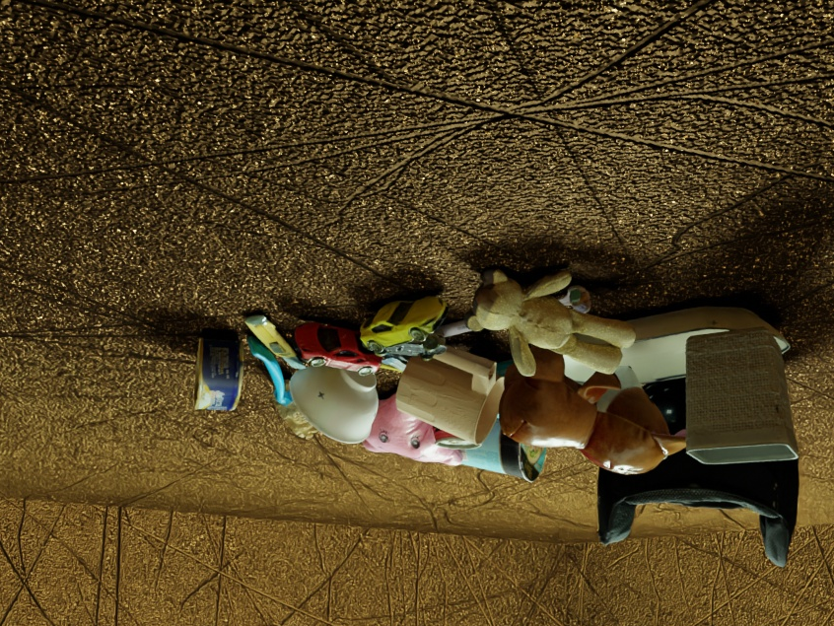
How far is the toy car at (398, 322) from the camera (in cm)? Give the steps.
Edge pixels: (360, 326), (436, 326)
Actual size ≈ 7.5 cm
Size in pixels = 436 − 360 = 76 px
Focal length ≈ 900 px
Depth = focal length × actual size ÷ size in pixels = 900 × 7.5 ÷ 76 = 88.8 cm
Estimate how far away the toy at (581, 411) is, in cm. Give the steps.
Edge pixels: (504, 386), (687, 444)
Actual size ≈ 20.2 cm
Size in pixels = √((687 − 504)² + (444 − 386)²) = 192 px
Depth = focal length × actual size ÷ size in pixels = 900 × 20.2 ÷ 192 = 94.7 cm
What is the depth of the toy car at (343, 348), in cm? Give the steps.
Edge pixels: (296, 343), (382, 359)
Actual size ≈ 9.4 cm
Size in pixels = √((382 − 296)² + (359 − 343)²) = 87 px
Depth = focal length × actual size ÷ size in pixels = 900 × 9.4 ÷ 87 = 97.2 cm
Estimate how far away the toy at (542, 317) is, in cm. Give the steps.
Edge pixels: (469, 327), (633, 327)
Actual size ≈ 15.1 cm
Size in pixels = 633 − 469 = 164 px
Depth = focal length × actual size ÷ size in pixels = 900 × 15.1 ÷ 164 = 82.9 cm
